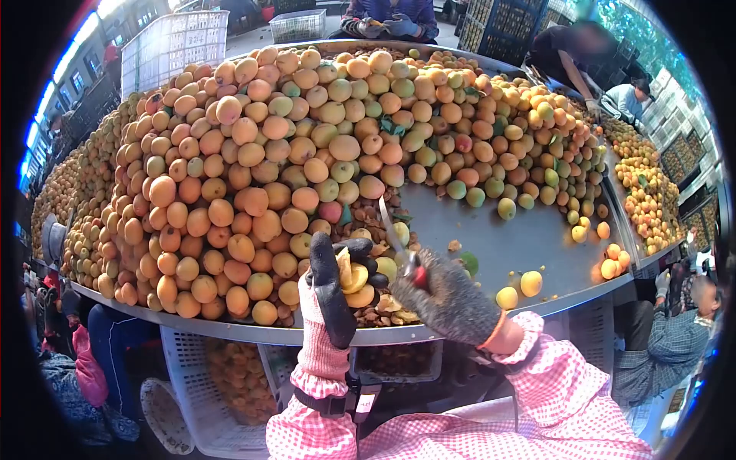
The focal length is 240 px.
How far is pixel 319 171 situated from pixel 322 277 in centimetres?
22.6

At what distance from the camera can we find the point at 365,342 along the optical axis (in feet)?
1.047

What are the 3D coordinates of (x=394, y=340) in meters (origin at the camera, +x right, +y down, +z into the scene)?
(0.029, 0.151, 0.322)

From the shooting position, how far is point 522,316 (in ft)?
0.736

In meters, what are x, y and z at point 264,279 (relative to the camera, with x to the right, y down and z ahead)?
(-0.183, 0.070, 0.359)

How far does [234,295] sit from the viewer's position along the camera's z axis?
318 millimetres

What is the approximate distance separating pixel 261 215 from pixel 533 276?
511 millimetres

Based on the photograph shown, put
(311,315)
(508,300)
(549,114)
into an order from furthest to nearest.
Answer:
(549,114), (508,300), (311,315)

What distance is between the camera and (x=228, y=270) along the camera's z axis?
331 millimetres

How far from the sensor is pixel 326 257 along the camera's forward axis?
0.236 metres

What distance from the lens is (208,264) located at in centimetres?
31.3

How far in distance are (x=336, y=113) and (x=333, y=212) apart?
0.192 meters

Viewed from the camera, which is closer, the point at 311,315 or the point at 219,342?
the point at 311,315

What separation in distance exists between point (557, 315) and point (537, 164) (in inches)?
15.90

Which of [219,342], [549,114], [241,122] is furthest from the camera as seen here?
[219,342]

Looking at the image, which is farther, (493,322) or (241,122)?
(241,122)

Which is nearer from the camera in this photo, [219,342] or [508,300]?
[508,300]

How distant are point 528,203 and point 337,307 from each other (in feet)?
1.638

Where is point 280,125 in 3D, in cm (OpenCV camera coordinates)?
(-15.9, -18.9, 34.4)

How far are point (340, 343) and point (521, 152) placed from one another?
0.565 meters

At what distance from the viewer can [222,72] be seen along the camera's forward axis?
277mm

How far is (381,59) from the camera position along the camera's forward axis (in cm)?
37.4

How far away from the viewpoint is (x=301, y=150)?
0.386 m
